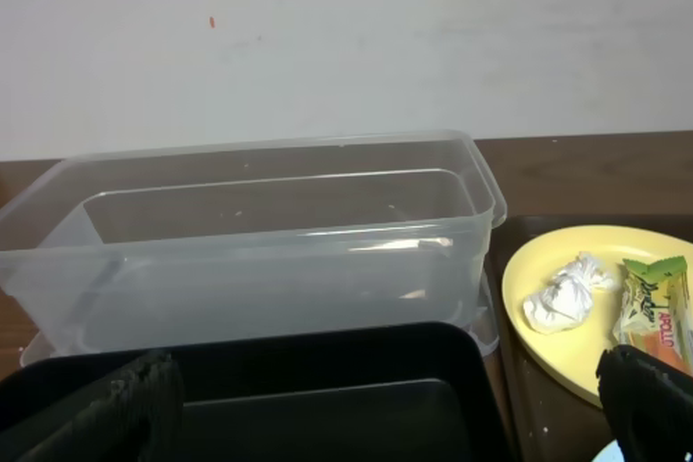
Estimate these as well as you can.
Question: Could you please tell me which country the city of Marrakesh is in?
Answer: Marrakesh is in Morocco.

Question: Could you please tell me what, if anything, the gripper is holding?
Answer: Nothing

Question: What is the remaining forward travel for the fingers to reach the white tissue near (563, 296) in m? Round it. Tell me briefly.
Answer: The approach depth from the fingertips to the white tissue near (563, 296) is about 0.18 m.

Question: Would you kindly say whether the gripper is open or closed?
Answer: The gripper is open.

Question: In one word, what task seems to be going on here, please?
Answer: Sorting

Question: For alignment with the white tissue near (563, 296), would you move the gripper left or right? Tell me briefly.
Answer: Relative to my fingers, the white tissue near (563, 296) is on my right.

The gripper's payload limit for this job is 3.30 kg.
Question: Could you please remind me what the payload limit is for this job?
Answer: 3.30 kg

